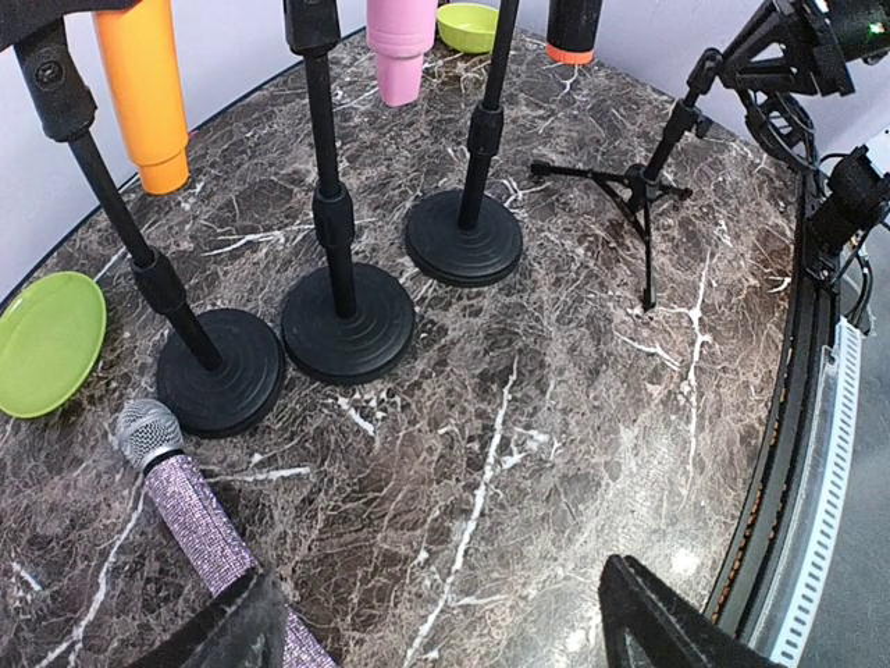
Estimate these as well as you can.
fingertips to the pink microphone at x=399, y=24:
0.210m
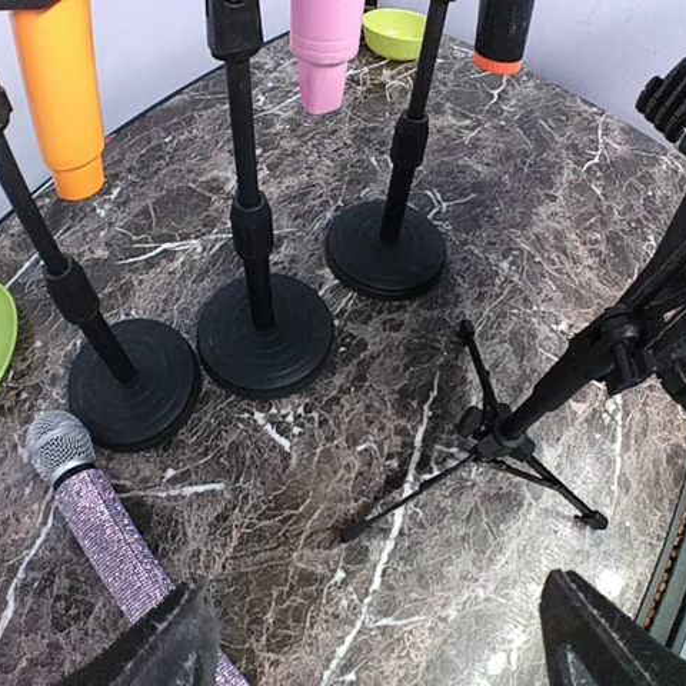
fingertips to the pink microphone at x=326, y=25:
0.209m
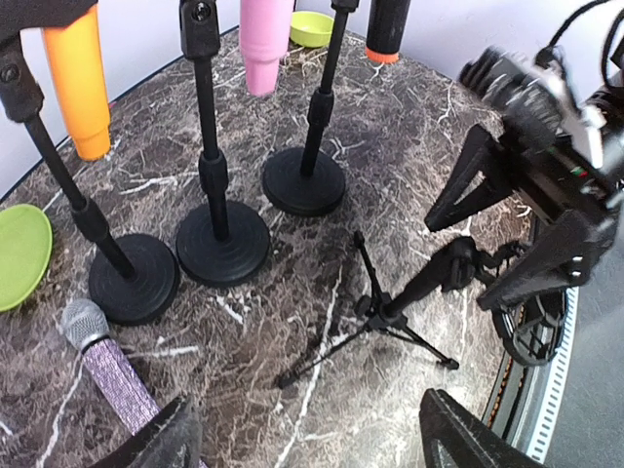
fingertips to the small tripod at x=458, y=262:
0.142m
